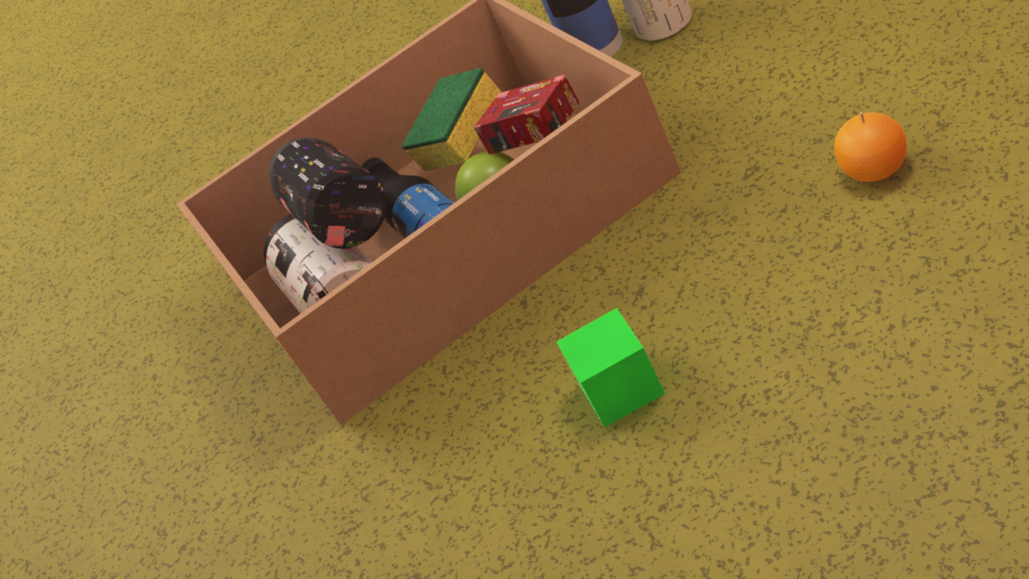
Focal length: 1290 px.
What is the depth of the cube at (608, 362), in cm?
104.0
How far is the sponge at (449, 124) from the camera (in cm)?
130.1
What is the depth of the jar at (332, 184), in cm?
117.9
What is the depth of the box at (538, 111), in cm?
125.4
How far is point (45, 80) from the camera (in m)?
2.016
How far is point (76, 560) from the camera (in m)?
1.180
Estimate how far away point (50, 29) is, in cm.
216.5
